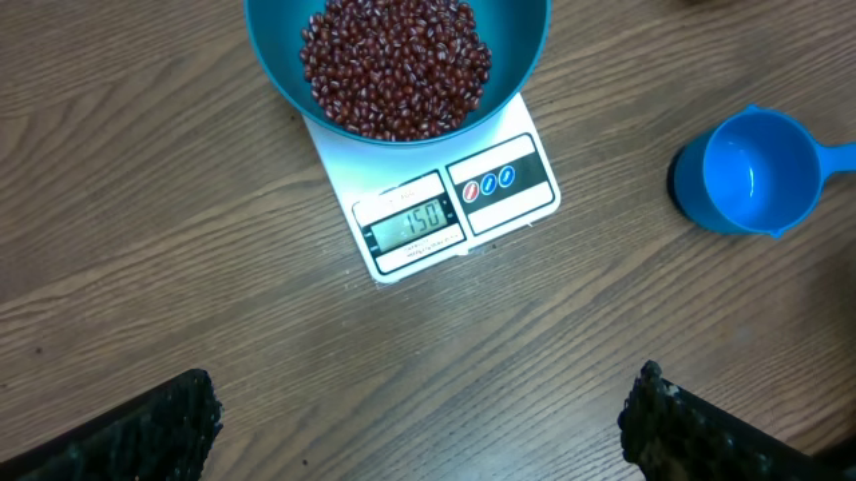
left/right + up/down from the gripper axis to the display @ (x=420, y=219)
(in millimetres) 6 mm left, 52 mm down.
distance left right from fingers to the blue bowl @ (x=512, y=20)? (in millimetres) 54 mm right.
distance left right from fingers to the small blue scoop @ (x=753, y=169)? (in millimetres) 262 mm right.
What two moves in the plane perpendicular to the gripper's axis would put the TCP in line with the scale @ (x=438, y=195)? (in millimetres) 6 mm right, 36 mm down.
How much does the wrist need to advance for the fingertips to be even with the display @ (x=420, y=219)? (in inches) 8.7 in.
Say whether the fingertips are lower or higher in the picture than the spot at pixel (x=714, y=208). Lower.
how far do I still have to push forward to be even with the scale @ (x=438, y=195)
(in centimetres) 22.7 cm.
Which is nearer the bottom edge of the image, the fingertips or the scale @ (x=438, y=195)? The fingertips.
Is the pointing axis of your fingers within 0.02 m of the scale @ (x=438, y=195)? No.
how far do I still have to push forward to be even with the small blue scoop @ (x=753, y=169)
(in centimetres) 26.8 cm.
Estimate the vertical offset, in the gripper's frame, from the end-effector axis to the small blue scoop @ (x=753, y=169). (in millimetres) 28 mm down.
